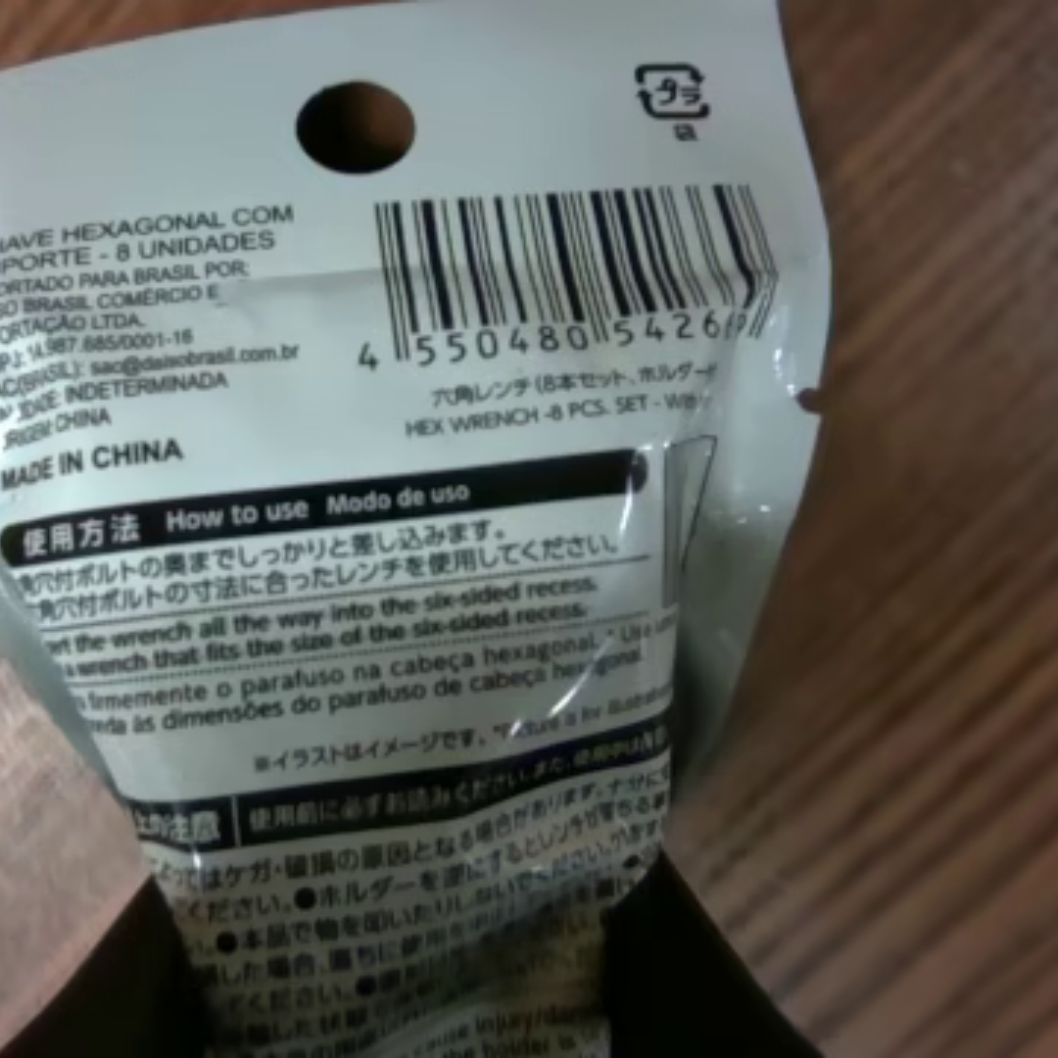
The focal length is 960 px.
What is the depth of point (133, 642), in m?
0.07
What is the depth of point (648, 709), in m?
0.07
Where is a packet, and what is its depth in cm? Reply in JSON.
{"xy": [362, 274], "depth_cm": 6.9}
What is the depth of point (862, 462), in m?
0.10
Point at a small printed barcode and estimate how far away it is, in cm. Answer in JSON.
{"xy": [589, 260], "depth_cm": 7.2}
